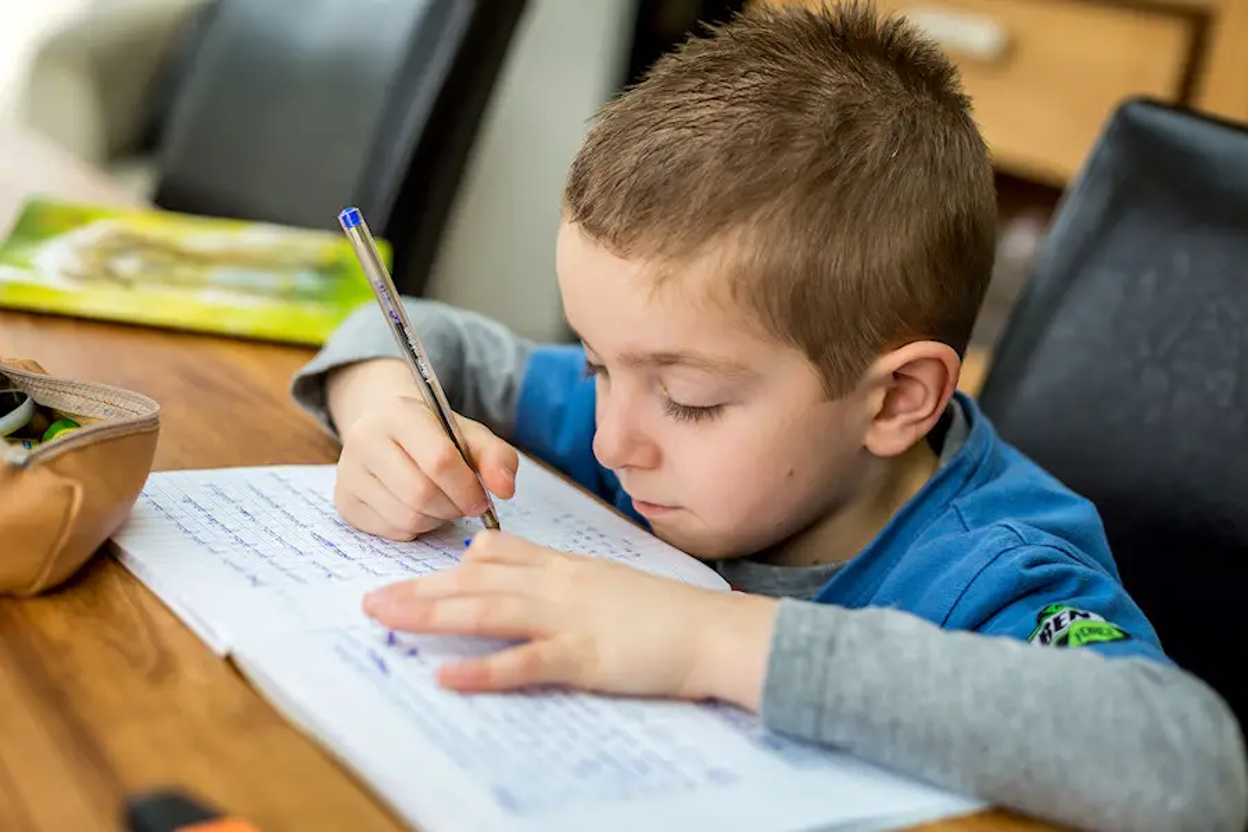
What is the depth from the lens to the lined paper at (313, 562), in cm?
109.6
